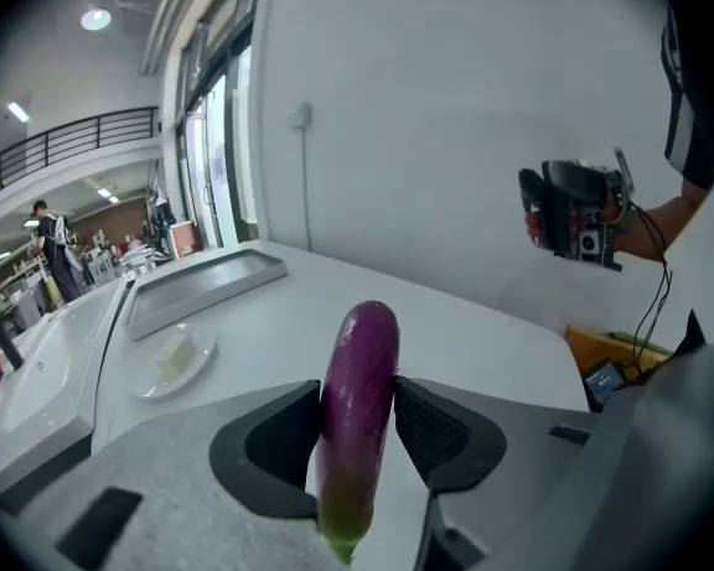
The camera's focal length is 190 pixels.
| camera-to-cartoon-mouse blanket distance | Not in this picture. |
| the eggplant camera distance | 0.081 m. |
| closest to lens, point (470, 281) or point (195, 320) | Point (195, 320). |
